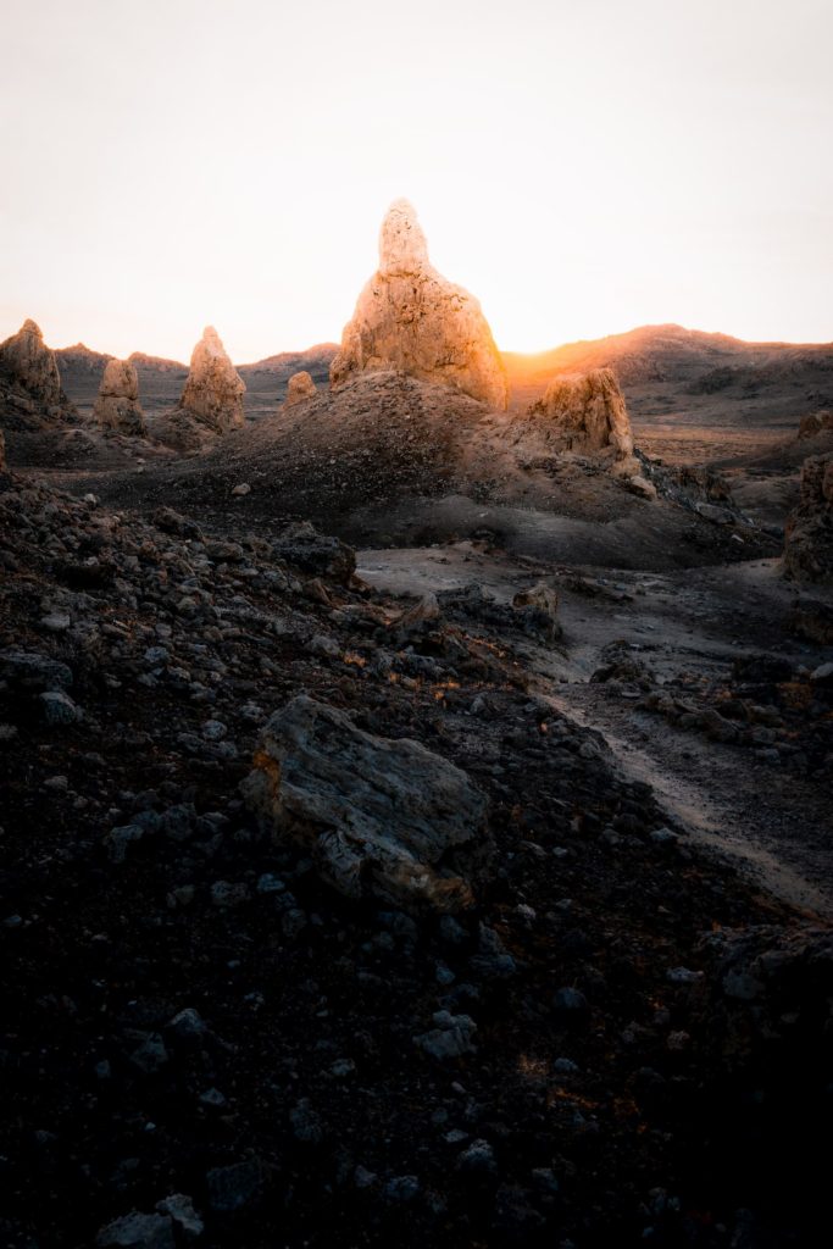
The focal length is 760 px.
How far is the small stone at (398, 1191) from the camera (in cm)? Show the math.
Edges: (383, 1189), (420, 1189)
Real size ≈ 14.5 cm
Size in the image = 420 - 383 = 37 px
Distance = focal length · real size / size in the image = 760 · 14.5 / 37 = 297.8 cm
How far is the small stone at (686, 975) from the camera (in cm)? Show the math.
Edges: (666, 972), (700, 978)
Real size ≈ 21.0 cm
Size in the image = √((700 - 666)² + (978 - 972)²) = 35 px
Distance = focal length · real size / size in the image = 760 · 21.0 / 35 = 456.0 cm
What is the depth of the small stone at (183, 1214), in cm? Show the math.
Edges: (168, 1195), (199, 1239)
Real size ≈ 19.0 cm
Size in the image = √((199 - 168)² + (1239 - 1195)²) = 54 px
Distance = focal length · real size / size in the image = 760 · 19.0 / 54 = 267.4 cm
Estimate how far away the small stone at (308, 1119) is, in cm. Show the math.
Edges: (299, 1100), (316, 1144)
Real size ≈ 19.8 cm
Size in the image = √((316 - 299)² + (1144 - 1100)²) = 47 px
Distance = focal length · real size / size in the image = 760 · 19.8 / 47 = 320.2 cm
